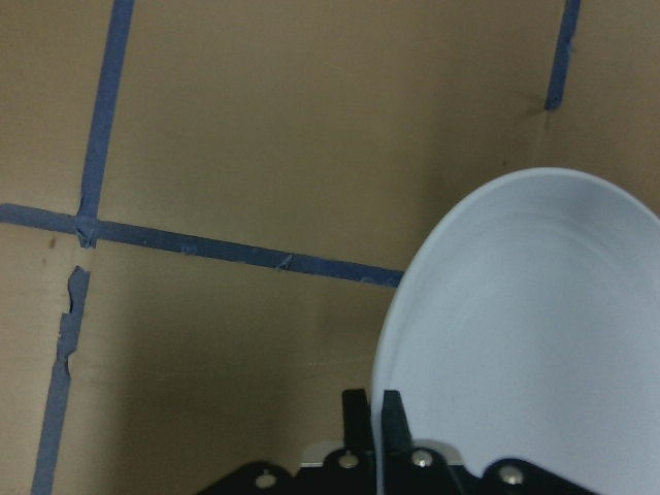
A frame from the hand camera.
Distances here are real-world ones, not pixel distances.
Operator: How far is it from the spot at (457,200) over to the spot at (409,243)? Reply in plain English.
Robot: Somewhere around 3.7 cm.
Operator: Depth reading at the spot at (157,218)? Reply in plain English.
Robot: About 25.3 cm from the camera.
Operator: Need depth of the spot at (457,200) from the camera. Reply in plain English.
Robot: That's 27.5 cm.
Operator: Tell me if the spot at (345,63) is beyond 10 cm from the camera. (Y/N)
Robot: Y
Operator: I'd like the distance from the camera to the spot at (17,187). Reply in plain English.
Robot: It's about 24.3 cm away.
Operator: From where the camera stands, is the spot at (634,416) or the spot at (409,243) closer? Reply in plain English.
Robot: The nearer one is the spot at (634,416).
